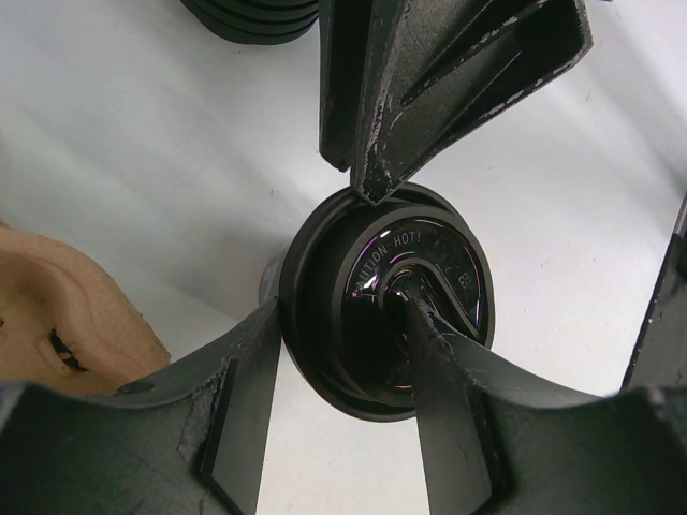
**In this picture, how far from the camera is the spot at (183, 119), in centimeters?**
21.9 centimeters

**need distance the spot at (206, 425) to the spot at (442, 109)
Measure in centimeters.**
11.3 centimeters

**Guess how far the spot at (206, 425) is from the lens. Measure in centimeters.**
7.2 centimeters

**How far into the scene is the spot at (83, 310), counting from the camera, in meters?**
0.142 meters

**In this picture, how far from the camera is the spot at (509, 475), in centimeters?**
6.1 centimeters

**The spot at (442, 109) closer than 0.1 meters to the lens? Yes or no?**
no

